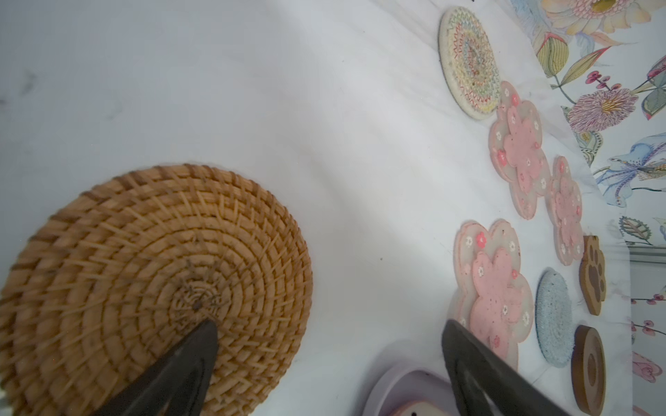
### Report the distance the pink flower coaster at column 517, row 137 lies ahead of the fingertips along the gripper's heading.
approx. 0.223 m

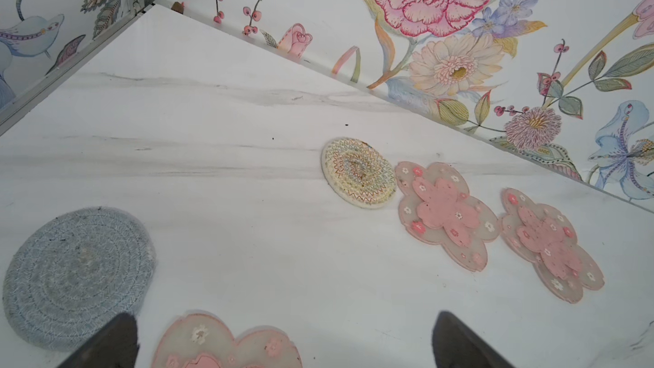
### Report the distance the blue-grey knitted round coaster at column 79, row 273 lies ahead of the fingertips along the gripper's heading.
approx. 0.126 m

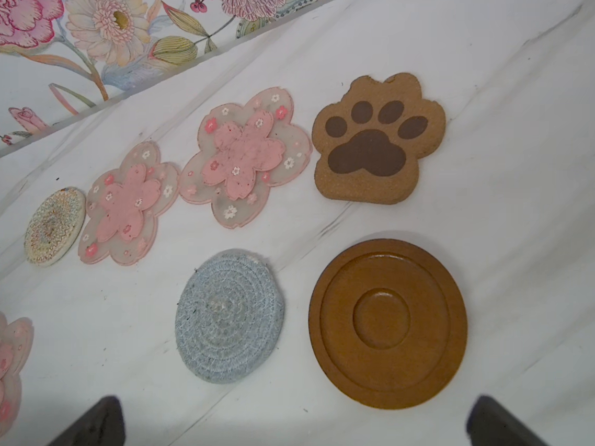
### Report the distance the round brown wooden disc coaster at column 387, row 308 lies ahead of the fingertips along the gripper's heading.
approx. 0.134 m

